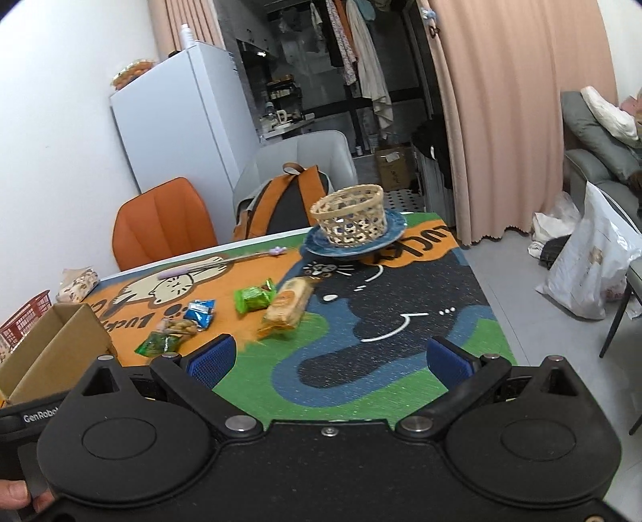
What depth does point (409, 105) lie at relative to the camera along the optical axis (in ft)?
9.318

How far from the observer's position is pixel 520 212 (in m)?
1.580

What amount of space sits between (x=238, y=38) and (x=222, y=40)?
1.311 feet

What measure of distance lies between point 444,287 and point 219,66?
4.452 ft

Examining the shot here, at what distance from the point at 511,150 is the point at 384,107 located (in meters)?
1.295

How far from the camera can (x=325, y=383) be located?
265 millimetres

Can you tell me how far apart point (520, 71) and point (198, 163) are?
173.3 cm

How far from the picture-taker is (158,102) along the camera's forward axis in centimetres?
100.7

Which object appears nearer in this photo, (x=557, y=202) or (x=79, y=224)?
(x=79, y=224)

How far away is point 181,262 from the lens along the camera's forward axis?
25.24 inches

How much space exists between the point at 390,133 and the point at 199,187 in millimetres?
2051

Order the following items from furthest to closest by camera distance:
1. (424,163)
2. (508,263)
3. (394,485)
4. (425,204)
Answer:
(425,204) > (424,163) > (508,263) > (394,485)

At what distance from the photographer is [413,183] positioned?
2.888m

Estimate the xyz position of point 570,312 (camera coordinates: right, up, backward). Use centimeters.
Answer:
(108.7, -21.6, -101.7)

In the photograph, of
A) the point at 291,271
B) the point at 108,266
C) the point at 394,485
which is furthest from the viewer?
the point at 108,266

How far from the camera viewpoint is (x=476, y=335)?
10.33 inches

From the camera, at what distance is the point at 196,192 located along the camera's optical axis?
1.131 meters

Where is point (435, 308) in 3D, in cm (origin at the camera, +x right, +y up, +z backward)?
(11.5, -4.8, -31.3)

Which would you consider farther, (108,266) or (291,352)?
(108,266)

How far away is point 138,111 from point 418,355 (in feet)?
4.712

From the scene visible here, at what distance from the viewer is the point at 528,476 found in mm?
34

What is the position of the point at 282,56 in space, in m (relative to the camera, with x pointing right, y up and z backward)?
(-0.528, 2.331, -2.746)

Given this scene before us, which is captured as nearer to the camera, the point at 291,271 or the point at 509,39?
the point at 291,271
